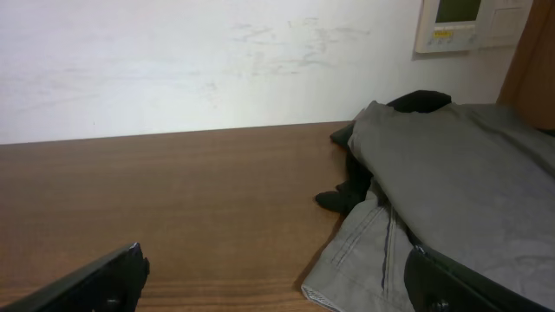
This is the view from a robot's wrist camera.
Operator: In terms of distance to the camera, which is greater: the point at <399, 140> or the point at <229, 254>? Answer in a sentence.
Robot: The point at <399, 140> lies farther out.
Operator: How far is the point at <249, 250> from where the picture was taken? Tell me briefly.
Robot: Somewhere near 32.1 cm.
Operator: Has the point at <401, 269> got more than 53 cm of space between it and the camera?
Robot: No
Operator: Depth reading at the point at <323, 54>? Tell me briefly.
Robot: About 56.2 cm from the camera.
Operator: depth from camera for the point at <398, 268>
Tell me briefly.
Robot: Roughly 27.4 cm.
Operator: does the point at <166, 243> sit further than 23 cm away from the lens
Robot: Yes
